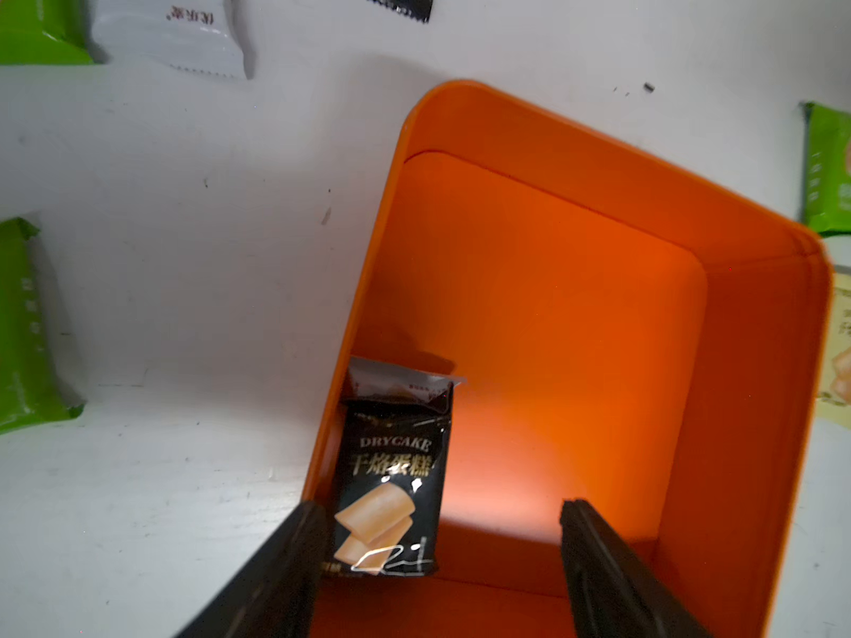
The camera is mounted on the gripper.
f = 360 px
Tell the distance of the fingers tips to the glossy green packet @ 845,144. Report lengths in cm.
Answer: 29.5
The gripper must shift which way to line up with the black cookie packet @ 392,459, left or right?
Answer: left
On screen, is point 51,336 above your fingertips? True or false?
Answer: true
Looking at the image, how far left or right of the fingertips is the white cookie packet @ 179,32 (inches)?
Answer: left by 4.2
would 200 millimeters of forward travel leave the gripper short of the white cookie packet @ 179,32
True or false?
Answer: false
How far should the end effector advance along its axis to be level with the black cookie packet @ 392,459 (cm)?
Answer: 3.5
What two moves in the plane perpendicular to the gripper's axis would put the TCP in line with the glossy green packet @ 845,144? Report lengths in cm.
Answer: right by 23.3; up by 7.6
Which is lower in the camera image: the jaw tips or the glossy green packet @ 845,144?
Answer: the jaw tips
